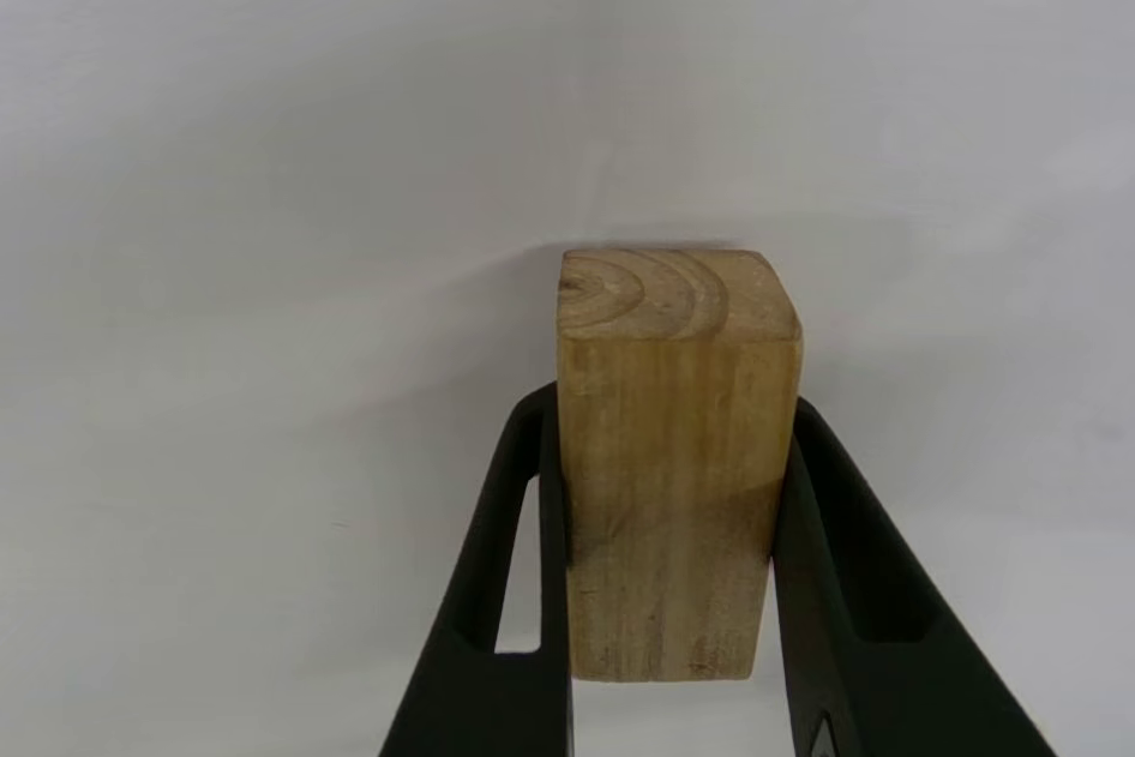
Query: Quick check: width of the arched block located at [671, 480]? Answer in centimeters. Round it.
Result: Approximately 3 cm.
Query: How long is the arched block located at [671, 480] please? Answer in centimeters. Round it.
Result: Approximately 7 cm.
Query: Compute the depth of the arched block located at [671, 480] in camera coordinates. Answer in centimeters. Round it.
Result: Approximately 11 cm.
